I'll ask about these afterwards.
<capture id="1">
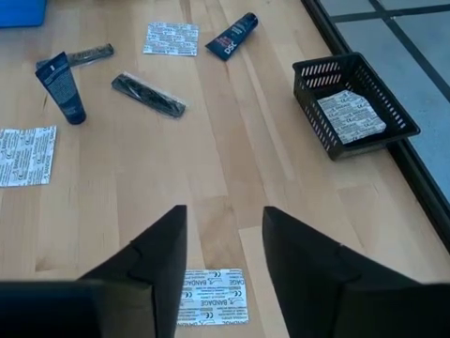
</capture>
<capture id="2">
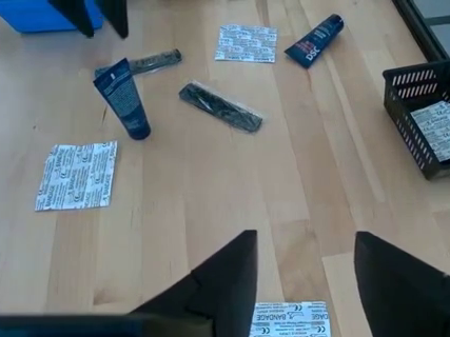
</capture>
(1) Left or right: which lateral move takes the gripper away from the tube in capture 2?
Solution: right
